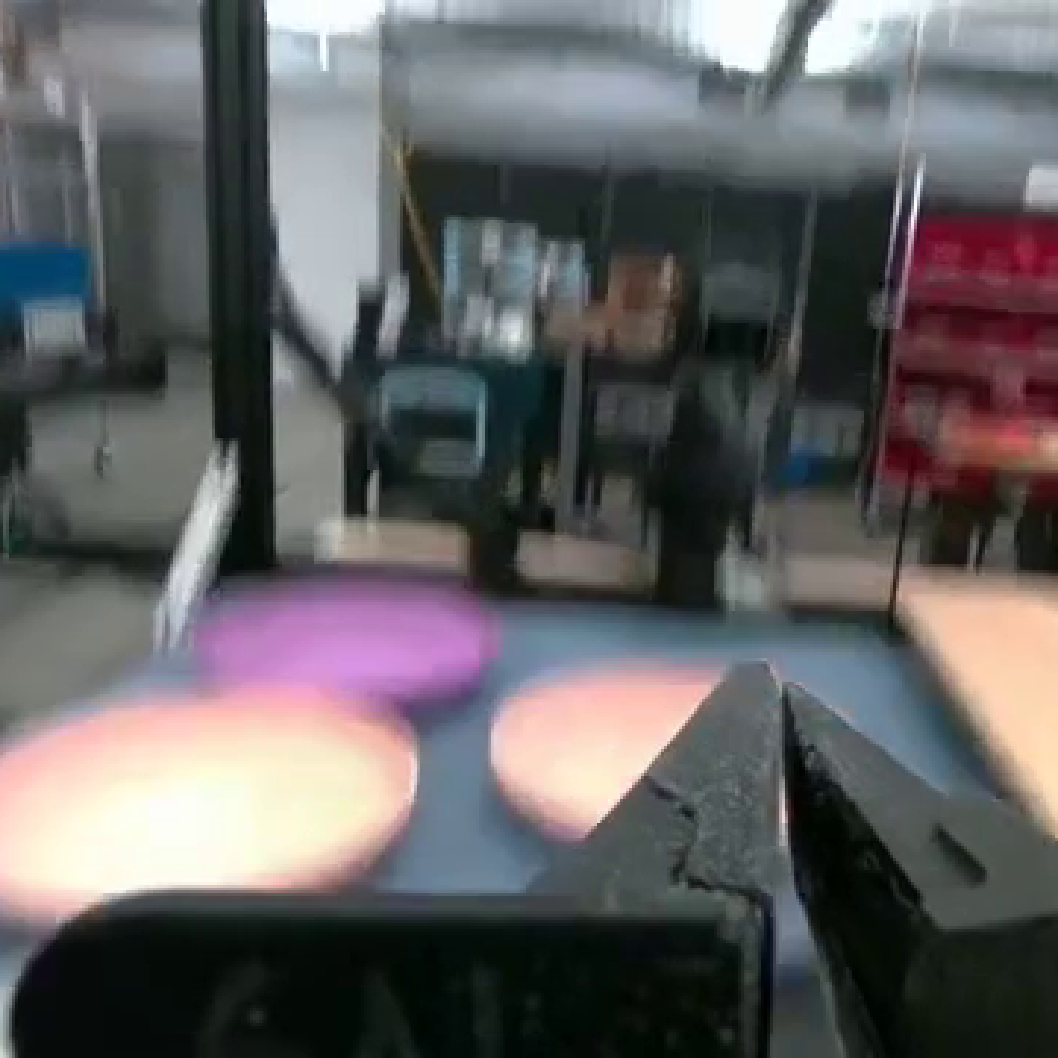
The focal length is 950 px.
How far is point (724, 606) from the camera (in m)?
0.766
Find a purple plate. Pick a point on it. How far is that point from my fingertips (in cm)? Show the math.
Where the fingertips would meet: pixel (764, 699), depth ≈ 10.9 cm
Purple plate: pixel (389, 642), depth ≈ 66.2 cm
Forward = object depth - fingertip depth = 66.2 - 10.9 = 55.3 cm
Right of the fingertips ≈ -20.7 cm
Down from the fingertips ≈ 5.5 cm
Total distance = √(forward² + right² + down²) = √(55.3² + (-20.7)² + 5.5²) = 59.3 cm
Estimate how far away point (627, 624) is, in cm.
74.6
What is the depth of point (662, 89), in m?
3.570
